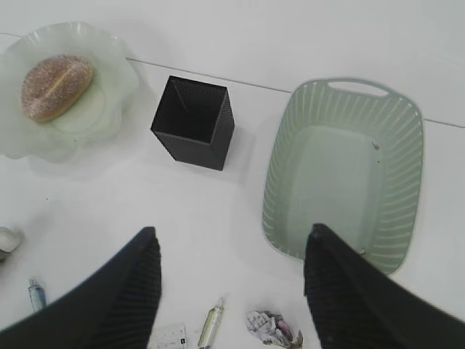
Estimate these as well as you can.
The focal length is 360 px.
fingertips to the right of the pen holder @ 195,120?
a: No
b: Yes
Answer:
b
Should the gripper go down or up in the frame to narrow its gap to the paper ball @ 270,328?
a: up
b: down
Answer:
b
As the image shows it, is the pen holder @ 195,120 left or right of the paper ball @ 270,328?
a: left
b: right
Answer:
a
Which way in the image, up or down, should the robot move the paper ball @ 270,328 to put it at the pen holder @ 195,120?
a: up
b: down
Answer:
a
